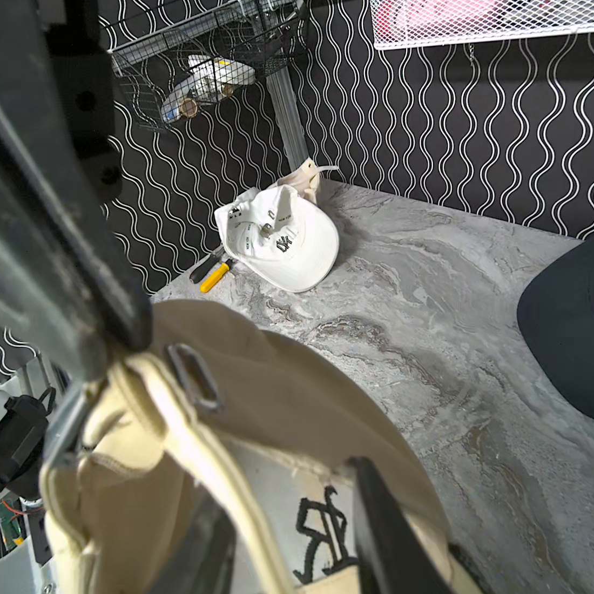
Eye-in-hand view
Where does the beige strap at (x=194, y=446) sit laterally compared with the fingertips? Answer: 21 millimeters to the left.
